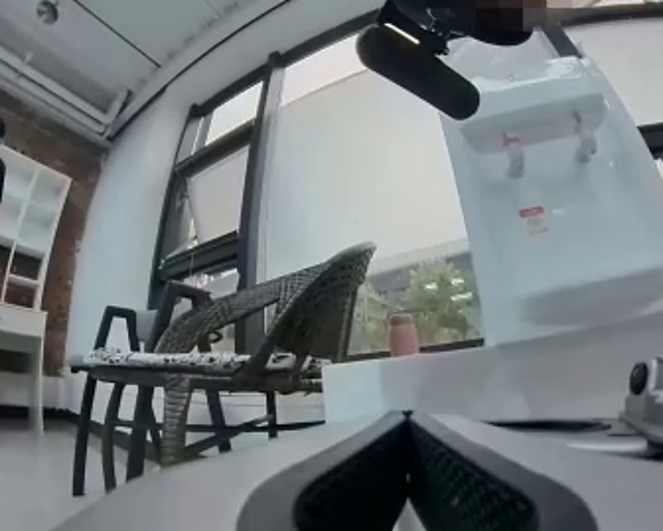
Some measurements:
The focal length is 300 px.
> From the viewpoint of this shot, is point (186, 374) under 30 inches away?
Yes
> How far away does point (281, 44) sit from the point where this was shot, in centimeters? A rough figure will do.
192 centimeters
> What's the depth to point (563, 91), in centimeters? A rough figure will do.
33 centimeters
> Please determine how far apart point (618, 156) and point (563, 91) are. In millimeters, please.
135 millimeters
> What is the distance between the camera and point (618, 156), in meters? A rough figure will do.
0.29 meters
